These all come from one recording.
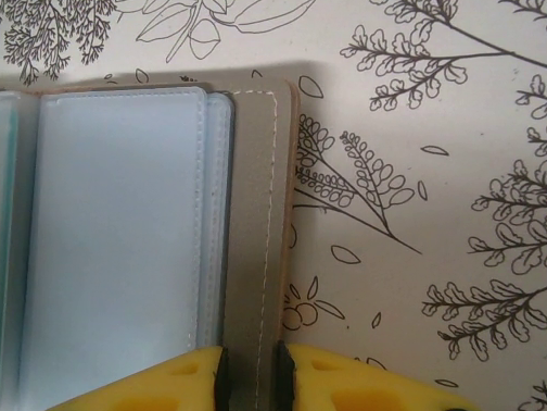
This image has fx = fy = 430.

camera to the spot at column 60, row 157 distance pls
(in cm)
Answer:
11 cm
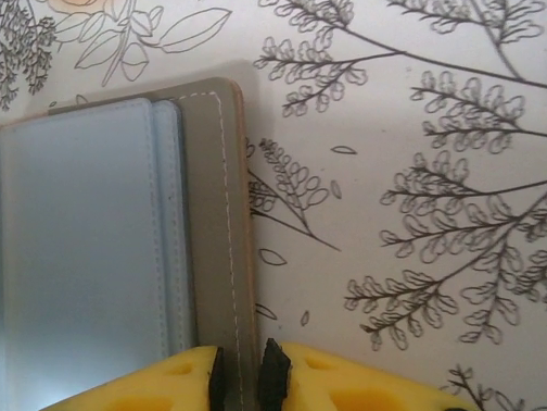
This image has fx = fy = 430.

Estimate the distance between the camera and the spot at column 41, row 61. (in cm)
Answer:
12 cm
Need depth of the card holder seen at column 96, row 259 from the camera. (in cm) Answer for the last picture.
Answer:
10 cm
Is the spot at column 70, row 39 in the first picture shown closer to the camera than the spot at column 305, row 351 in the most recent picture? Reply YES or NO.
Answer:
NO
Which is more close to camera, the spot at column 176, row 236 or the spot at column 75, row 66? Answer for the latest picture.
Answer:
the spot at column 176, row 236
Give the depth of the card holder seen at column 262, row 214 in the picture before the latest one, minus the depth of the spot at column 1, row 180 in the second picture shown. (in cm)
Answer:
-2 cm
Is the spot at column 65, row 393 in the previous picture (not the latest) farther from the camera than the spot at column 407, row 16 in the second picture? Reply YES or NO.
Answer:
YES
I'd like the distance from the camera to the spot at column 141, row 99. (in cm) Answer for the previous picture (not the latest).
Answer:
10 cm
